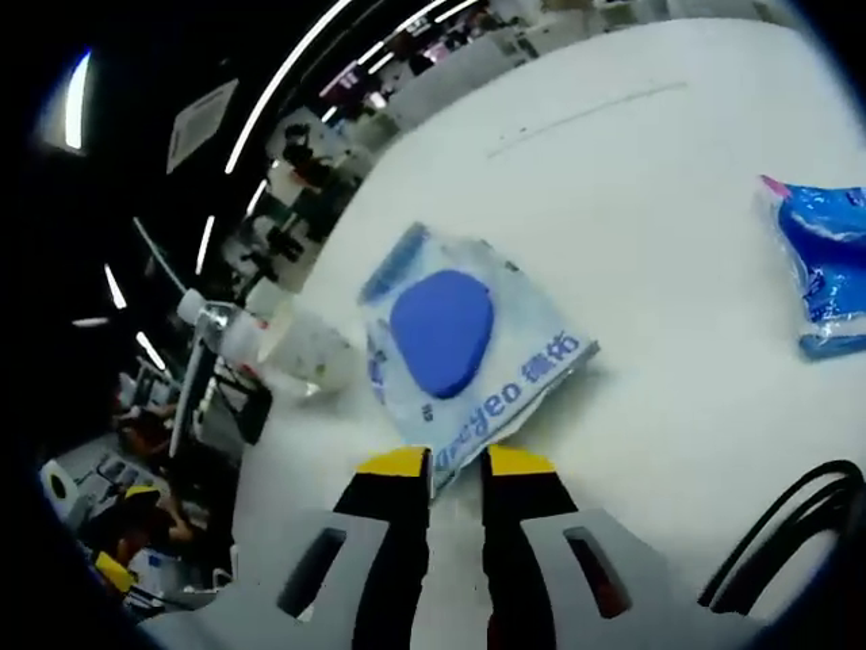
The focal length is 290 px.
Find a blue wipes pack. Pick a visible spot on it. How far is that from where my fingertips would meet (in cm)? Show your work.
Where the fingertips would meet: at (469, 435), depth ≈ 12.8 cm
Blue wipes pack: at (470, 345), depth ≈ 15.7 cm
Ahead = object depth - fingertip depth = 15.7 - 12.8 = 2.9 cm
Right of the fingertips ≈ 0.2 cm
Down from the fingertips ≈ -4.0 cm
Total distance = sqrt(ahead^2 + right^2 + down^2) = sqrt(2.9^2 + 0.2^2 + (-4.0)^2) = 4.9 cm
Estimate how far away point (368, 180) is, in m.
0.768
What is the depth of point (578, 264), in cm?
15.4
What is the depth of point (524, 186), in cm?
23.1
